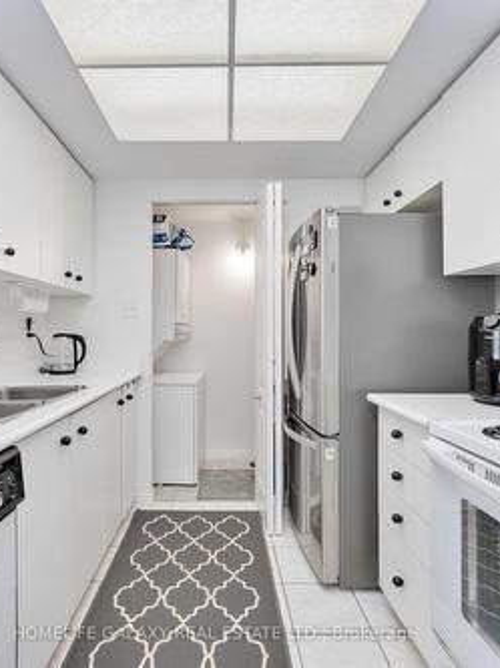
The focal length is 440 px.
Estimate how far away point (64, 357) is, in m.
2.77
